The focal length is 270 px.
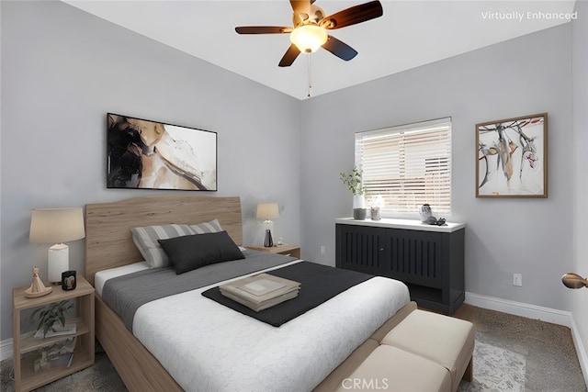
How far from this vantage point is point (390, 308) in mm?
1759

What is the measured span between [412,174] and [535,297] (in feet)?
5.57

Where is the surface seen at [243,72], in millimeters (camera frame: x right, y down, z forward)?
(-661, -1609, 3543)

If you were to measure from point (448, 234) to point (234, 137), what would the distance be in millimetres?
2712

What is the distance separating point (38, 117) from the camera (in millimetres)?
2125

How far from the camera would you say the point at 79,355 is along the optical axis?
2.03 metres

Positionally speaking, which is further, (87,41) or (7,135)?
(87,41)

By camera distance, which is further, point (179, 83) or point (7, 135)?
point (179, 83)

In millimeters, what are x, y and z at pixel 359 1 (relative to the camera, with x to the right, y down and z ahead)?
(542, -1606, 2252)

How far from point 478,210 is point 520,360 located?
1430 mm

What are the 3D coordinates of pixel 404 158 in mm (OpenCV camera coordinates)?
(1415, -482, 3492)

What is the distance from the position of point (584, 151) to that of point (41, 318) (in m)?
4.07

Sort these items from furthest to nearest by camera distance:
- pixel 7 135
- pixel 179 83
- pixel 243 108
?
pixel 243 108 > pixel 179 83 > pixel 7 135

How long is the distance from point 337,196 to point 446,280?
71.7 inches

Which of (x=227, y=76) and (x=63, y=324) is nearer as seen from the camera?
(x=63, y=324)

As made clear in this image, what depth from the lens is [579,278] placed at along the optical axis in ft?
3.55

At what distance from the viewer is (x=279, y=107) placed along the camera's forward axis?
13.7 feet

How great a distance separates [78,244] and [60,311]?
1.78 ft

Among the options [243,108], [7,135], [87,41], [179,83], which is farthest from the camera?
[243,108]

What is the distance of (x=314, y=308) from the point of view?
1.53 metres

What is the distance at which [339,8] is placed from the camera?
234 centimetres

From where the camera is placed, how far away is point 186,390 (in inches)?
44.6

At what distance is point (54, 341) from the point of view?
1845mm
